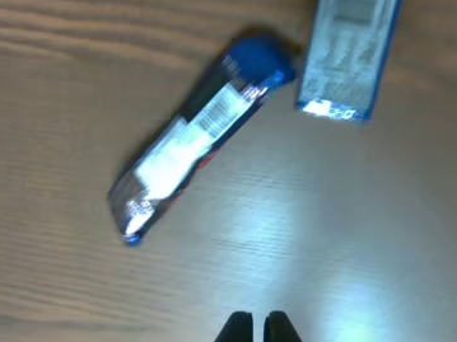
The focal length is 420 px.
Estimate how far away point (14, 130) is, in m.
0.261
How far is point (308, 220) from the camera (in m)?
0.255
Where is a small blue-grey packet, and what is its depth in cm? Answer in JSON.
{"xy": [250, 71], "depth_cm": 20.8}
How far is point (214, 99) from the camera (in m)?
0.212
